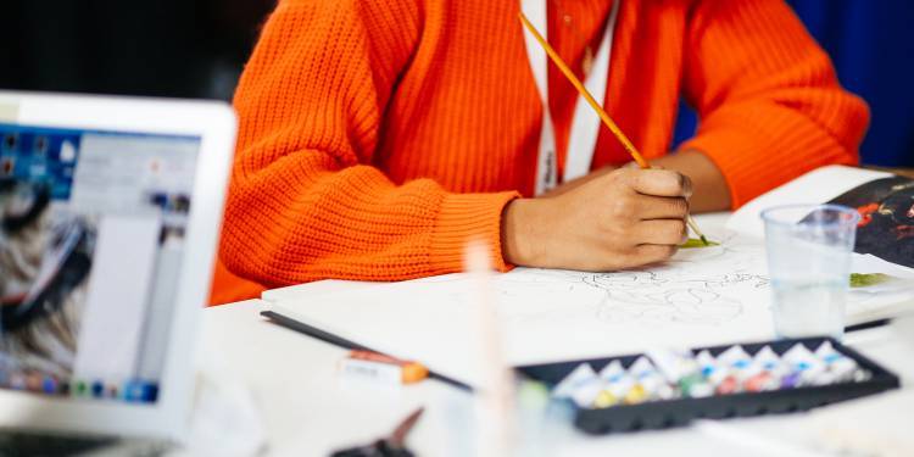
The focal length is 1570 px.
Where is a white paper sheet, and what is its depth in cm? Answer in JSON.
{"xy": [561, 310], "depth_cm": 106.3}
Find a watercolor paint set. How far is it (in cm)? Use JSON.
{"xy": [708, 382], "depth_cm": 91.0}
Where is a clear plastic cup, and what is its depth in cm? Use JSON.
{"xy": [809, 267], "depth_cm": 99.1}
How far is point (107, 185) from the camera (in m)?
0.888
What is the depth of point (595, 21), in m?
1.474
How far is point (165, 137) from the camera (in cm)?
88.2
